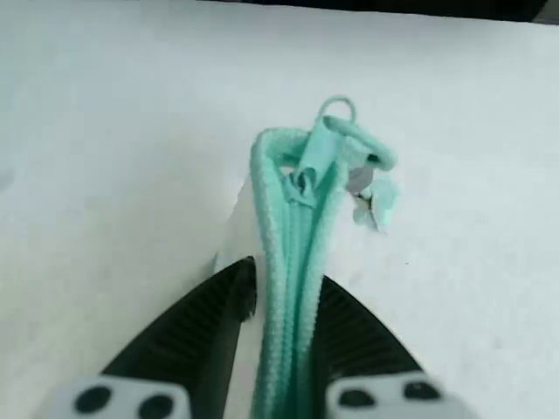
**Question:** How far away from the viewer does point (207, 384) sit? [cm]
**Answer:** 8.6 cm

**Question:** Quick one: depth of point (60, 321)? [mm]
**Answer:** 312 mm

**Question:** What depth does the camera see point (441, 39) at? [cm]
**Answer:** 33.6 cm

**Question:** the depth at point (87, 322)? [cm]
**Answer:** 30.8 cm

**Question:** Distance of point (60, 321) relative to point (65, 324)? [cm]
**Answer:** 0.4 cm

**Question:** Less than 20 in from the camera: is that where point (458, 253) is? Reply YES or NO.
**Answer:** YES

